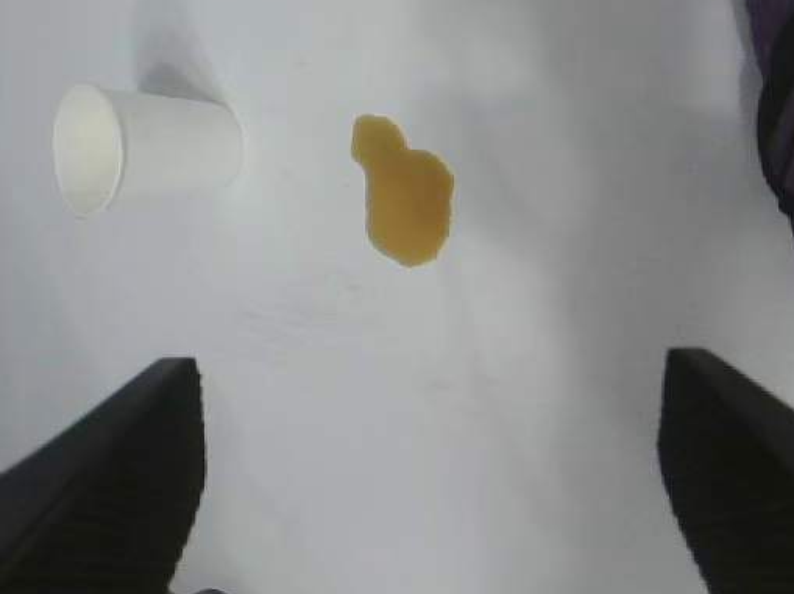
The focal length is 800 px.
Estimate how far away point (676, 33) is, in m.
0.290
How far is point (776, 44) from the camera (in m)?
0.237
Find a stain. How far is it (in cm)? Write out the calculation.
Location: (409, 184)
Edge pixels: (394, 124), (422, 263)
Apparent size = sqrt((422 - 394)^2 + (263 - 124)^2) = 142 px
True size ≈ 6.7 cm
Depth = focal length * true size / apparent size = 800 * 6.7 / 142 = 37.7 cm
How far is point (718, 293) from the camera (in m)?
0.285
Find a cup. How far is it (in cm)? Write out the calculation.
Location: (122, 142)
Edge pixels: (56, 155), (234, 119)
Apparent size = sqrt((234 - 56)^2 + (155 - 119)^2) = 182 px
True size ≈ 9.3 cm
Depth = focal length * true size / apparent size = 800 * 9.3 / 182 = 40.9 cm
